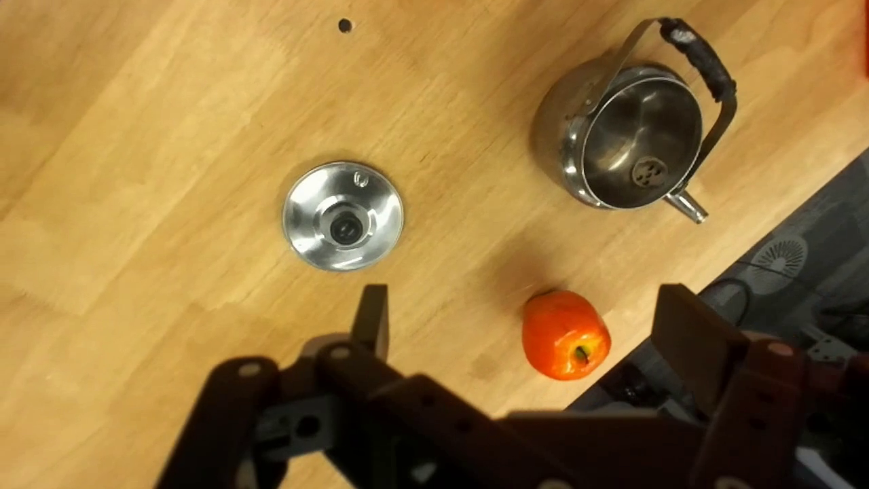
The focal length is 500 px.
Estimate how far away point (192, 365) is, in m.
0.434
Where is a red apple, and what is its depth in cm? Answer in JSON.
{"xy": [563, 336], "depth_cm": 42.0}
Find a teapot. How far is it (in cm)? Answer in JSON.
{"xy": [570, 145], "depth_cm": 35.4}
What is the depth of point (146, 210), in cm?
36.6
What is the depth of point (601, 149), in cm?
39.8
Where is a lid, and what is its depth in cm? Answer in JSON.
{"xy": [319, 179], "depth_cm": 37.6}
